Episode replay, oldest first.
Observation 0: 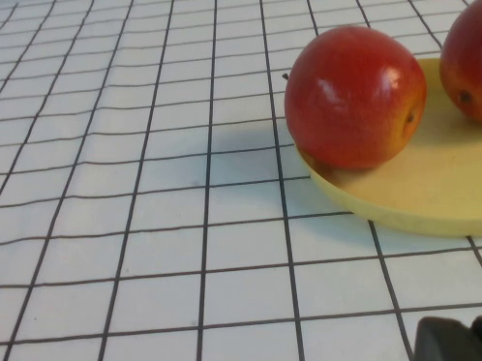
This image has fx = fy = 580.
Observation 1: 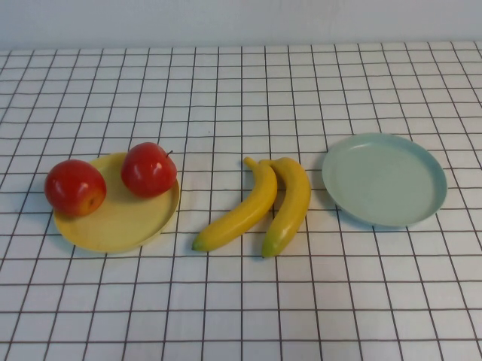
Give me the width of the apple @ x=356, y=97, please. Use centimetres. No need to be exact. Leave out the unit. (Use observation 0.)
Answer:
8
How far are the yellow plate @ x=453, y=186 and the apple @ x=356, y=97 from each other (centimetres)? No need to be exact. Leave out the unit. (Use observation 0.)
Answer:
8
